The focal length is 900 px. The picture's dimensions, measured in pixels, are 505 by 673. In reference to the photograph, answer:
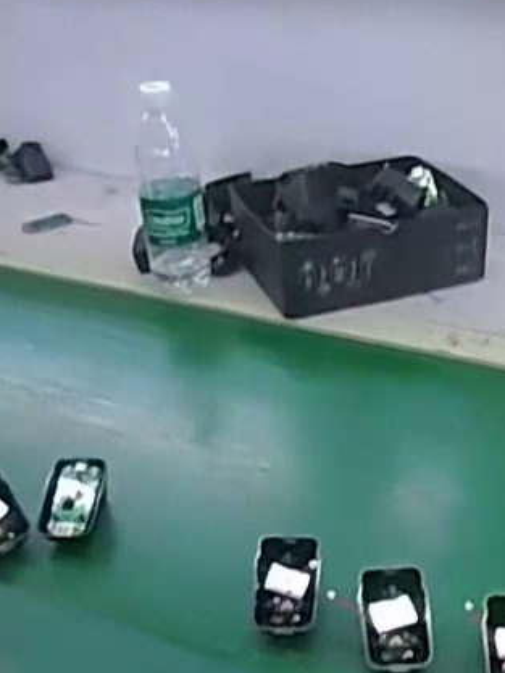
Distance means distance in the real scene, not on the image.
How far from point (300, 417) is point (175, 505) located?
0.245m

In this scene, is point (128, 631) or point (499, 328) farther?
point (499, 328)

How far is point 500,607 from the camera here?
571 millimetres

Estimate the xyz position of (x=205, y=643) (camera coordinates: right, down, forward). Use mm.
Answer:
(-44, 291, 857)

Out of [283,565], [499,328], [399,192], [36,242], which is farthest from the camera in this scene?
[36,242]

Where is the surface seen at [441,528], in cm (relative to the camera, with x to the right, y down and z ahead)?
(22.4, 22.8, 105.1)

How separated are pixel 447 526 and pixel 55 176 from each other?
2.535 feet

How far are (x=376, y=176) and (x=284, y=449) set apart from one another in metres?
0.333

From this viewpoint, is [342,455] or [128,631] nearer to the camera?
[128,631]

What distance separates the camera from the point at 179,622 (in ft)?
2.751

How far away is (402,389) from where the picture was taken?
3.382 feet

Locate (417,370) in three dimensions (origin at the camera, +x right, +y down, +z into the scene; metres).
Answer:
(0.188, 0.039, 1.019)

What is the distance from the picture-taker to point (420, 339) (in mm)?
905

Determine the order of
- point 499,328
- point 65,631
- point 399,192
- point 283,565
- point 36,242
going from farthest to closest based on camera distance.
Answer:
1. point 36,242
2. point 399,192
3. point 499,328
4. point 65,631
5. point 283,565

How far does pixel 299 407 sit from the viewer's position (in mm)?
1013

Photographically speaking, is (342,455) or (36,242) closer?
(342,455)

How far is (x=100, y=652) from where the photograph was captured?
2.588ft

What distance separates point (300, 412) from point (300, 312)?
0.430 feet

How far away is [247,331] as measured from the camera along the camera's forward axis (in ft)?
3.156

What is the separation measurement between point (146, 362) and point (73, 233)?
0.385 m

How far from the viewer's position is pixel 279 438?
100.7cm

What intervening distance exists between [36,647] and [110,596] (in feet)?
0.237

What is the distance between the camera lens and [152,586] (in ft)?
2.675
